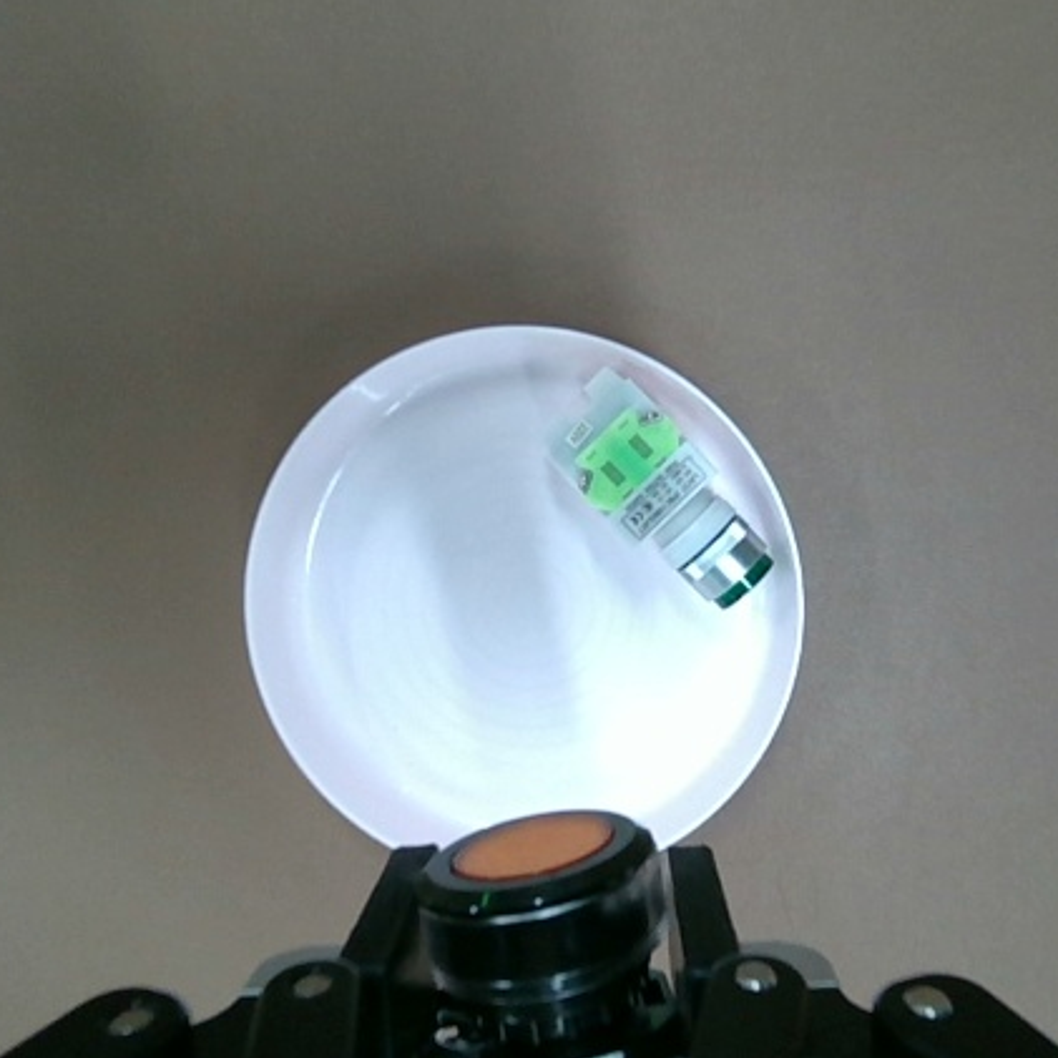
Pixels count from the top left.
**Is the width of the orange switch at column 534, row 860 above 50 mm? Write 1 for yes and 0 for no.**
0

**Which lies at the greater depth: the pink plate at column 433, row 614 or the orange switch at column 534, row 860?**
the pink plate

